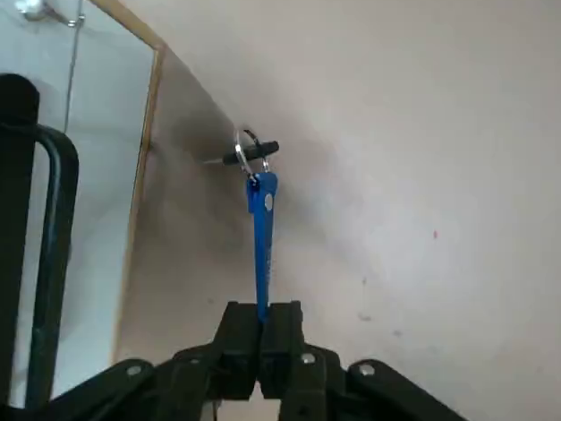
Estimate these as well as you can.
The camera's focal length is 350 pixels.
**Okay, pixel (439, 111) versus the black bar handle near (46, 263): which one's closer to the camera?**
The black bar handle near (46, 263) is in front.

